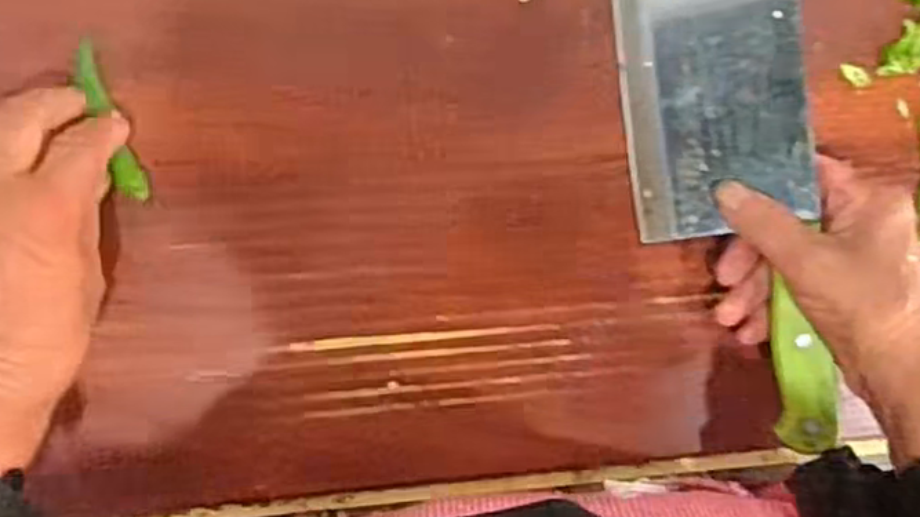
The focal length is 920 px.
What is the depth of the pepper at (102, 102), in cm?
42.3
